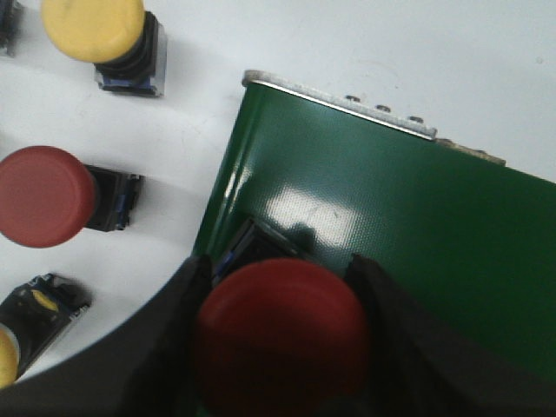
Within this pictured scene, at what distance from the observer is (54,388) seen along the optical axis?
63 millimetres

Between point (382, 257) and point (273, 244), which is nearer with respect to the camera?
point (273, 244)

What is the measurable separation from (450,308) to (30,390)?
0.510 ft

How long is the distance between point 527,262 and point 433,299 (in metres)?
0.04

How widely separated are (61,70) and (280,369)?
0.691 ft

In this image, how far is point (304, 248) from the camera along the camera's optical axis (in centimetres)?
17.1

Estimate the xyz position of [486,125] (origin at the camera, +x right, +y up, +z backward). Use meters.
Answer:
(0.121, 0.037, -0.250)

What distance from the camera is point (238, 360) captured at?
0.309 feet

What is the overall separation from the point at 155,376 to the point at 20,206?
0.374 ft

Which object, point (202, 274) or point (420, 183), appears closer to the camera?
point (202, 274)

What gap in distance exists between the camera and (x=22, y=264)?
0.23 meters

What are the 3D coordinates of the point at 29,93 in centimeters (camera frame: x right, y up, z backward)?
(-13.5, 5.2, -23.2)

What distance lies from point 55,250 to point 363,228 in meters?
0.17

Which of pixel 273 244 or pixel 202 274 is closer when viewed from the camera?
pixel 202 274

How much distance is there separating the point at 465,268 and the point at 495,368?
11.1 cm

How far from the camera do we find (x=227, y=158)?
0.17m

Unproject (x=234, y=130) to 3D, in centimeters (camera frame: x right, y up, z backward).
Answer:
(-1.9, 2.4, -17.6)

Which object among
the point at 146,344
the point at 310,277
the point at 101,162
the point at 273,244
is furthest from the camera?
the point at 101,162

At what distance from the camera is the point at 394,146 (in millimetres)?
174

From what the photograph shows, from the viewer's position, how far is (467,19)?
0.821 ft

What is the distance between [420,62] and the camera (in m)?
0.25

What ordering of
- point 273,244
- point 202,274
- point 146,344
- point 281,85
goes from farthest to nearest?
1. point 281,85
2. point 273,244
3. point 202,274
4. point 146,344

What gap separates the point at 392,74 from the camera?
24.7cm
